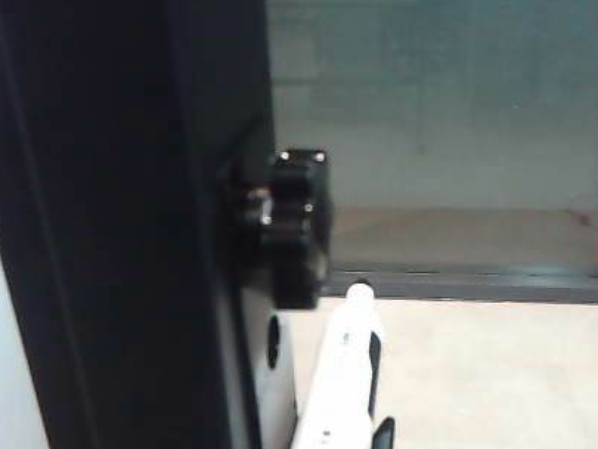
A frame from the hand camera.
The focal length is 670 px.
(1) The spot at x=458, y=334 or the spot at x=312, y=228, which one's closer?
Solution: The spot at x=312, y=228 is nearer the lens.
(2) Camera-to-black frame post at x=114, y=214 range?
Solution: Estimated at 0.08 metres.
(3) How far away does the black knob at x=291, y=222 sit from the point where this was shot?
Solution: The camera is 0.08 metres from the black knob at x=291, y=222.
